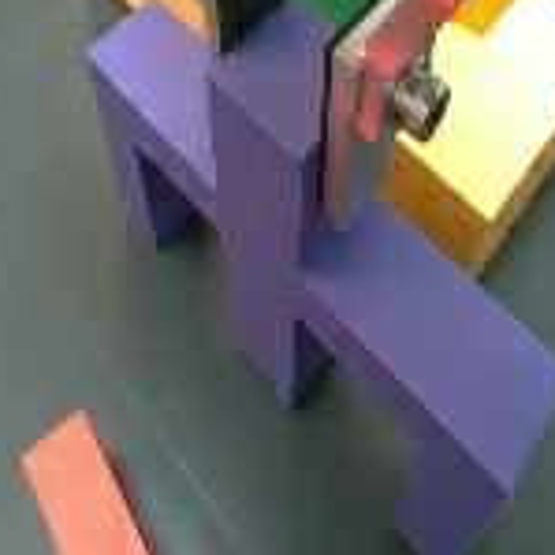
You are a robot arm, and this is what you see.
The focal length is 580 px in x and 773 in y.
Which sits in front relative to the camera, pixel (x=132, y=333) or pixel (x=411, y=307)?
pixel (x=411, y=307)

Distance of pixel (x=288, y=445) from the lens? (in mm)
205 mm

I want to know how far pixel (x=169, y=467) is from the camera. (in mm)
201 mm

